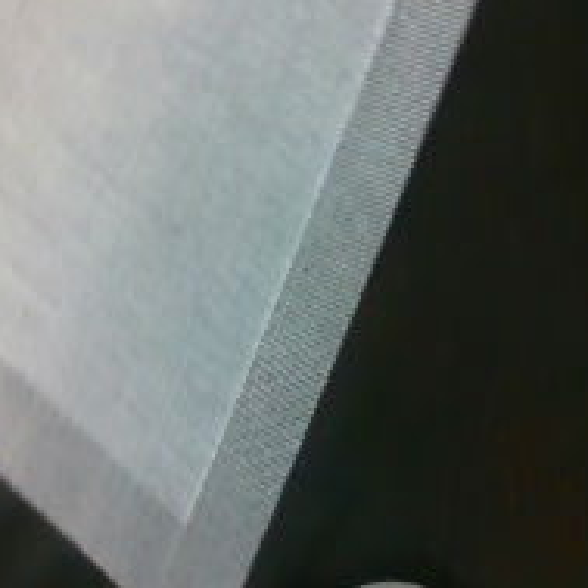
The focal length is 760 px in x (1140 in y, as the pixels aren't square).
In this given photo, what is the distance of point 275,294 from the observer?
45.7 cm

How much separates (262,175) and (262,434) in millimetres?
103

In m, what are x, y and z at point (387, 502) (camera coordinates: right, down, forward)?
(0.054, 0.081, 0.445)

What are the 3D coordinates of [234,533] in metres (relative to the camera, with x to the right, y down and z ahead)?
(-0.035, 0.095, 0.453)

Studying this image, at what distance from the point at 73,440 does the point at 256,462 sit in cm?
11.2

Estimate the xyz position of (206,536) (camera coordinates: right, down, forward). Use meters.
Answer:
(-0.052, 0.096, 0.454)

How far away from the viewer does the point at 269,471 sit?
0.452m

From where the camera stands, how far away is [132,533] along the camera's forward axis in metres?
0.459

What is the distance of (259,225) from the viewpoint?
0.459m

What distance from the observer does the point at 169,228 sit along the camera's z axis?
46.4 centimetres

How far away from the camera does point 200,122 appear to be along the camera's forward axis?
0.464 meters

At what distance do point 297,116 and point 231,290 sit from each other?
0.263 ft

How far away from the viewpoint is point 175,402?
0.460m

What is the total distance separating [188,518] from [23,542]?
100mm

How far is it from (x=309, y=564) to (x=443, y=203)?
161 millimetres

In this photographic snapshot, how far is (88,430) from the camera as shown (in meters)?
0.464

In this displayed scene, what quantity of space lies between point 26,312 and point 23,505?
7.8 cm

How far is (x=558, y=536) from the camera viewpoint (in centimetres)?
43.6
